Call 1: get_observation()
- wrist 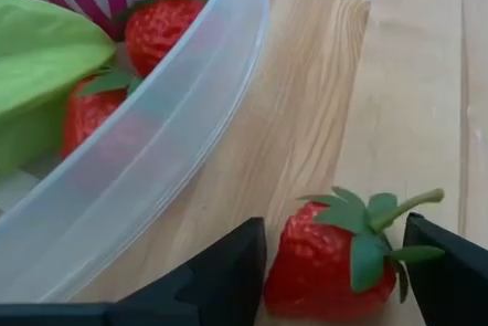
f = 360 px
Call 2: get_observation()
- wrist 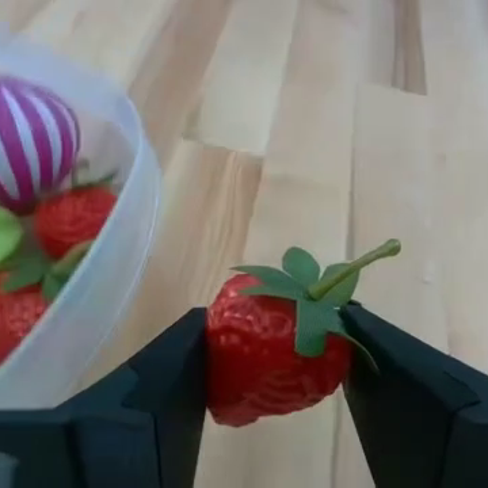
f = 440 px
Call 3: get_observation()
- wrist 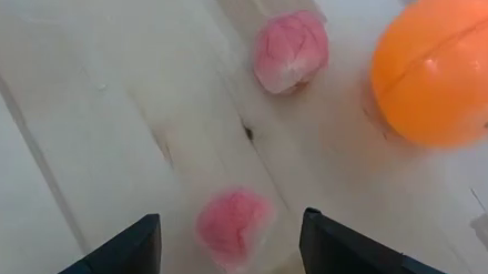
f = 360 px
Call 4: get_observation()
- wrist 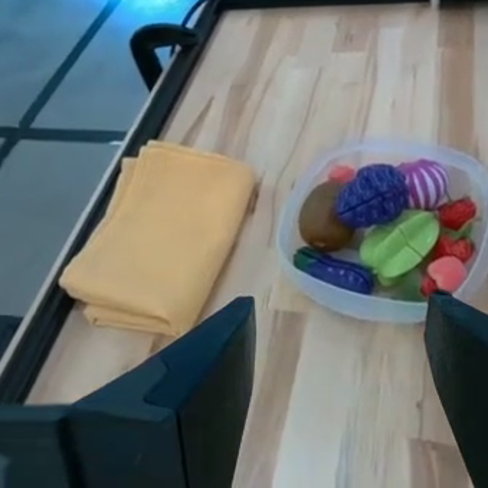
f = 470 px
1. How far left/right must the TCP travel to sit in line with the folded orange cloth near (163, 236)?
0.134 m left
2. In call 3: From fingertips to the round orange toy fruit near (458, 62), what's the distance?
0.084 m
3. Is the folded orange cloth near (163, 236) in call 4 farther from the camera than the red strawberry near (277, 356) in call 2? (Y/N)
Y
